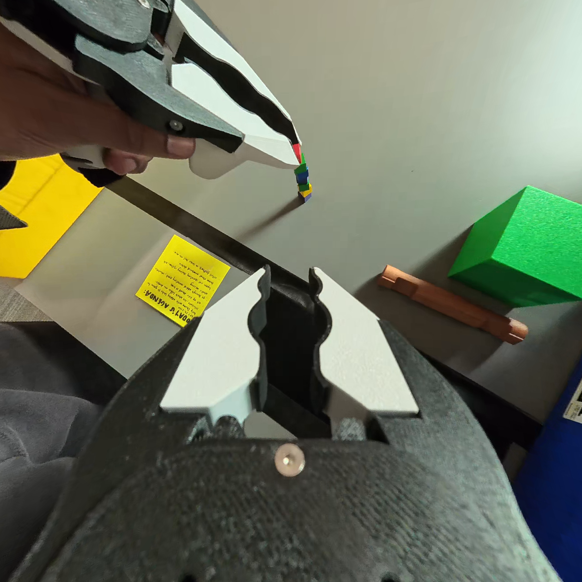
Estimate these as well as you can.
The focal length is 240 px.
If you stretched a string from the spot at pixel [77, 249] straight to the spot at pixel [431, 148], how long would it be, in centimetres? Leave out the unit.
40.3
Range to the spot at pixel [151, 284], in centimetres? Leave out the unit.
26.4
How far back from the lens is the spot at pixel [425, 483], in centimetres? Leave out the unit.
4.7
Tell me the distance between the camera and the spot at pixel [431, 148]. Measure in centimetres. Leave out the unit.
24.8
